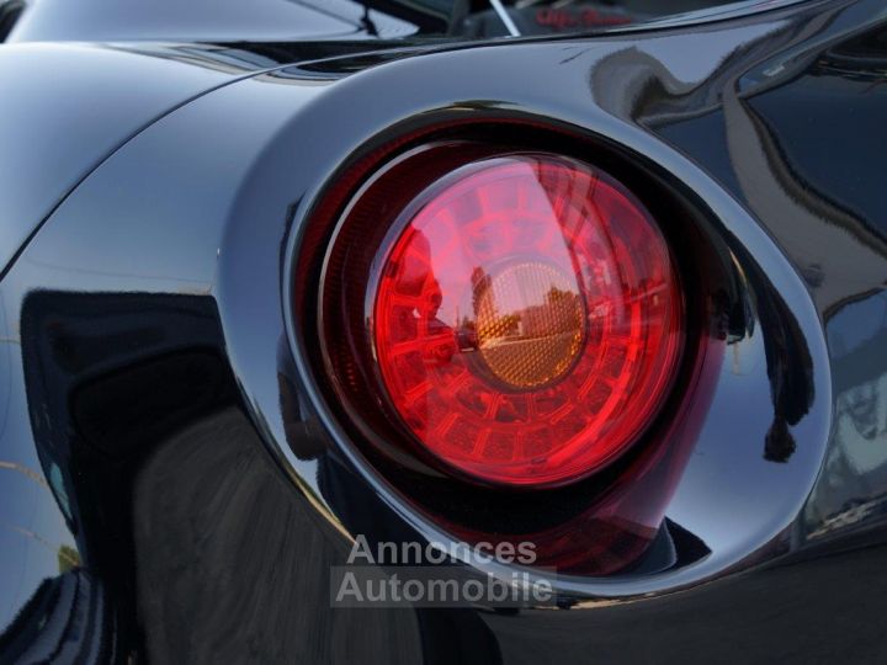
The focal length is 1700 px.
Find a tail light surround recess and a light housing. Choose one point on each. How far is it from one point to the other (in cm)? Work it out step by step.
Tail light surround recess: at (377, 410), depth ~ 60.2 cm
Light housing: at (502, 315), depth ~ 58.7 cm
Offset across the image ~ 5.5 cm
Depth offset = 60.2 - 58.7 = 1.5 cm
Distance = sqrt(offset across the image**2 + depth offset**2) = sqrt(5.5**2 + 1.5**2) = 5.7 cm
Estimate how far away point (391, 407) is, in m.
0.598
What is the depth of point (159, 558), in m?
0.593
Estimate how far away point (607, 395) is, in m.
0.612
